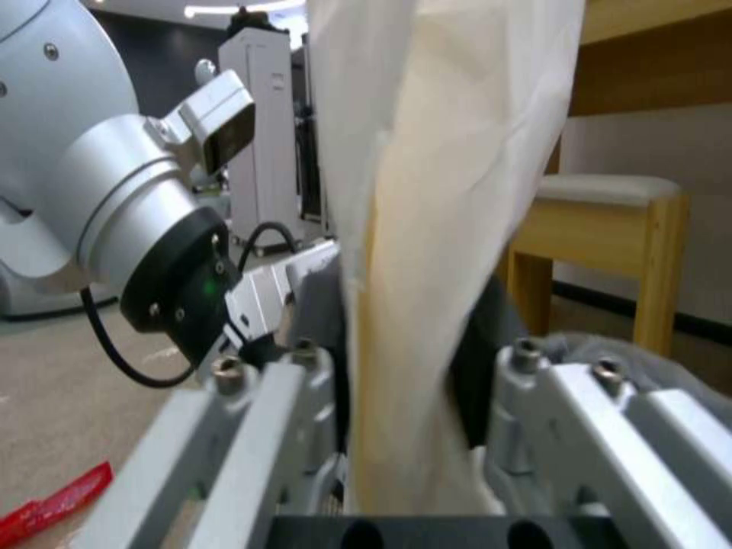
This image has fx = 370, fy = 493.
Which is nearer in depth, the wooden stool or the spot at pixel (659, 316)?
the spot at pixel (659, 316)

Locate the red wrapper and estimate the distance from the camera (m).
(54, 499), 0.7m

